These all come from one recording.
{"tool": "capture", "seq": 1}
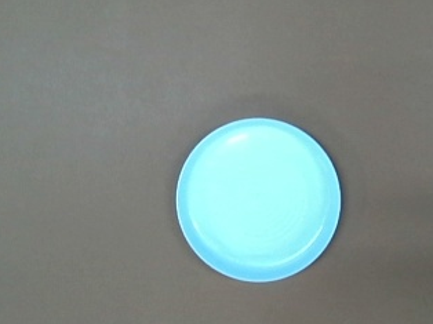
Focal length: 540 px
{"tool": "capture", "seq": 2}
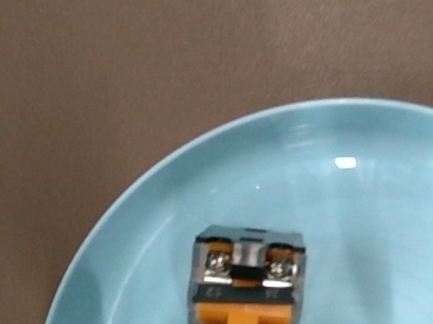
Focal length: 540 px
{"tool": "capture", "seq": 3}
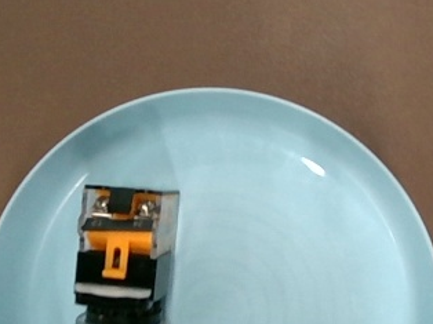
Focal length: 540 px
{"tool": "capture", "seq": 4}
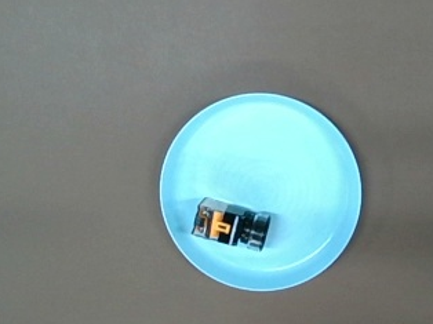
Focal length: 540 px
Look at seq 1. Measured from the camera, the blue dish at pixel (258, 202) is 614mm away.
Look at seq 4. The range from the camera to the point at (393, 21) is 459mm.
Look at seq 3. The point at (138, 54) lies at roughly 238mm from the camera.
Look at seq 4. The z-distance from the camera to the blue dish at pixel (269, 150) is 495mm.
